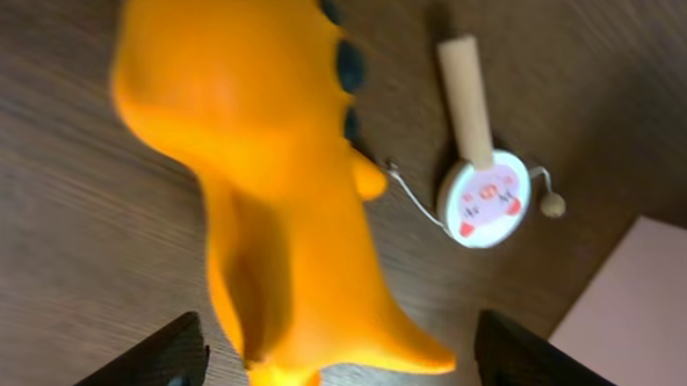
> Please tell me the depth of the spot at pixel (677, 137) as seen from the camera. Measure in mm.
227 millimeters
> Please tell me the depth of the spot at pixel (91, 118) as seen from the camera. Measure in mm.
137 millimeters
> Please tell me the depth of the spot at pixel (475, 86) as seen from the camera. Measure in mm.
164 millimeters
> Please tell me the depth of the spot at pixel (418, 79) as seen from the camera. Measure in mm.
170 millimeters
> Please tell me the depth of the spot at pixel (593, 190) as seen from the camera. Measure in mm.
218 millimeters
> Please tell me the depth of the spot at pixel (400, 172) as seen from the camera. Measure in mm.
179 millimeters
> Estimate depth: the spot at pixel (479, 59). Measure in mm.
177 millimeters
